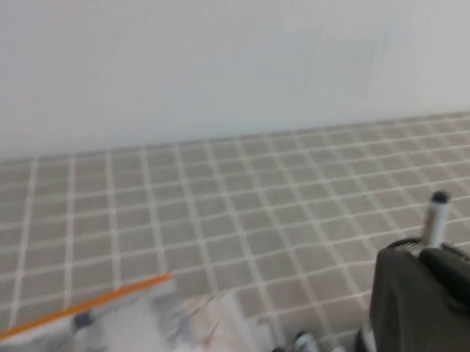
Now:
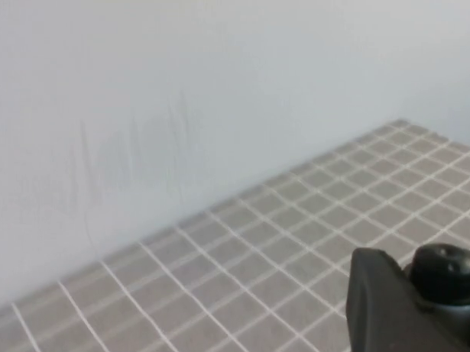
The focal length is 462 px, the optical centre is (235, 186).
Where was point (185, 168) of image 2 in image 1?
[366, 79]
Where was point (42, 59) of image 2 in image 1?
out of view
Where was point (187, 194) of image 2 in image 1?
[361, 100]
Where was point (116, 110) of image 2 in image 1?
[337, 21]
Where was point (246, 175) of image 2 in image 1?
[409, 99]
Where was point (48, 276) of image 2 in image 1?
[258, 126]
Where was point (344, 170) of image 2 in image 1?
out of view
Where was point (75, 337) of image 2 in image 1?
[270, 162]
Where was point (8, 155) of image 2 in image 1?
[266, 35]
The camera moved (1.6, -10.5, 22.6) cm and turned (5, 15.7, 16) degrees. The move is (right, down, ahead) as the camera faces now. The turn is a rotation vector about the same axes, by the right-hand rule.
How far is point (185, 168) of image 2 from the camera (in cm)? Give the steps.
Same point in image 1: (366, 79)
Lens distortion: small
Without the rotation = (366, 79) rotated by (-5, -15.7, -16) degrees = (209, 110)
Shift in y = 110 − 168 = -58 px
Pixels from centre = 110 − 186 = -76 px
Depth = (focal length × move down − pixels from centre × move ahead) / shift = (462 × (-10.5) − (-76) × 22.6) / (-58) = (-4851 − (-1717.6)) / (-58) = -3133.4 / (-58) = 54.0 cm
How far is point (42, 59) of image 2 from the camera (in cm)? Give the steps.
Same point in image 1: out of view, so can't triangulate
Depth ≈ 39.0 cm
